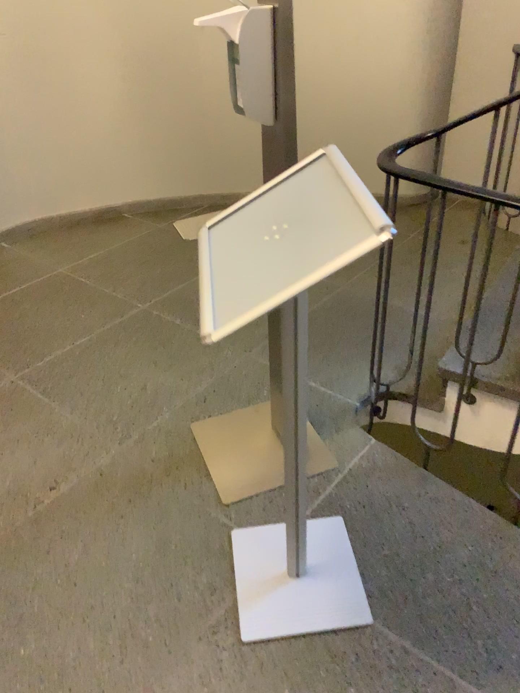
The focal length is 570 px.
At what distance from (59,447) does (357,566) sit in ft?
3.54

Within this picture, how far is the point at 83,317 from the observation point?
8.91 feet

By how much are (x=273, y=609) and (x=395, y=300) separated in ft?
4.11

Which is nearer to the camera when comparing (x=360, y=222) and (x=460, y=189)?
(x=360, y=222)

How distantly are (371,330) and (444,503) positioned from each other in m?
0.56

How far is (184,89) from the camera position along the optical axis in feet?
11.3

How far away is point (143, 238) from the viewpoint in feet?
11.3

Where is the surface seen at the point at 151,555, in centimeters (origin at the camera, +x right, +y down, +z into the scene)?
(-30, 61, 162)

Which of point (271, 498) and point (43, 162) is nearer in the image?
point (271, 498)

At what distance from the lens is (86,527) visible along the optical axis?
1.70m

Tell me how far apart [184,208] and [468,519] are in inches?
109

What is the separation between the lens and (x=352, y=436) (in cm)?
197

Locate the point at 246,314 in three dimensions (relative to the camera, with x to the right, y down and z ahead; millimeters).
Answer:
(-19, -38, 869)

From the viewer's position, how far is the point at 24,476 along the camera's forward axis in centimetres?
189

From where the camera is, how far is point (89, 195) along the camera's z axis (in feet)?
12.0

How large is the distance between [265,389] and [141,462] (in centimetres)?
56

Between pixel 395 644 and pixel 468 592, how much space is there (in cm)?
25

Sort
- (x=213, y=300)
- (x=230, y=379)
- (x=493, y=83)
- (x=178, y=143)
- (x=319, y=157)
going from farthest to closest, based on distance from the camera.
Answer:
(x=178, y=143), (x=493, y=83), (x=230, y=379), (x=319, y=157), (x=213, y=300)

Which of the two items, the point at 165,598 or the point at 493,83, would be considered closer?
the point at 165,598

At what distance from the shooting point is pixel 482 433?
6.93 ft

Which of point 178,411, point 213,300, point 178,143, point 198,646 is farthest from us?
point 178,143

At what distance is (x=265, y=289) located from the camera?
876 mm

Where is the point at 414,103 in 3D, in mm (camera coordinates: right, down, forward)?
(912, -1385, 3369)
